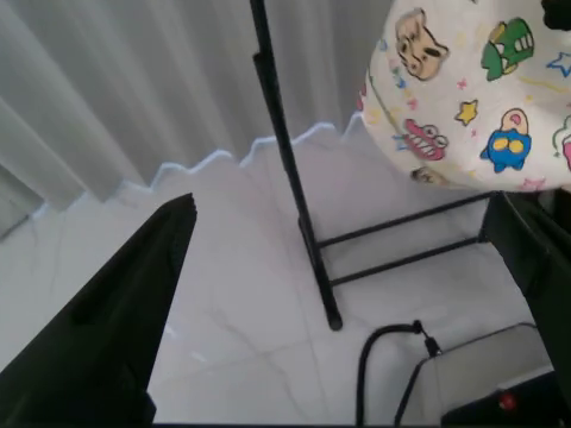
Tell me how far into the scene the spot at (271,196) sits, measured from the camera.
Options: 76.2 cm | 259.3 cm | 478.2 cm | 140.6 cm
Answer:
140.6 cm
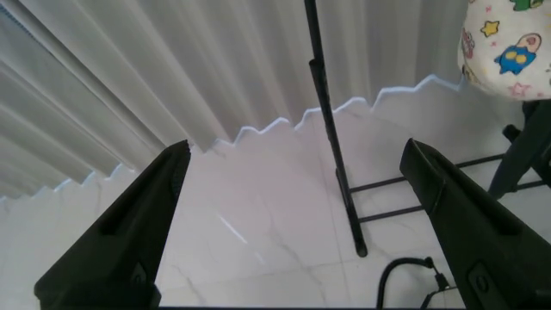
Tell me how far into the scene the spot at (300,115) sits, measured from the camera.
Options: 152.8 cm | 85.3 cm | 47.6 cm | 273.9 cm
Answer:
152.8 cm
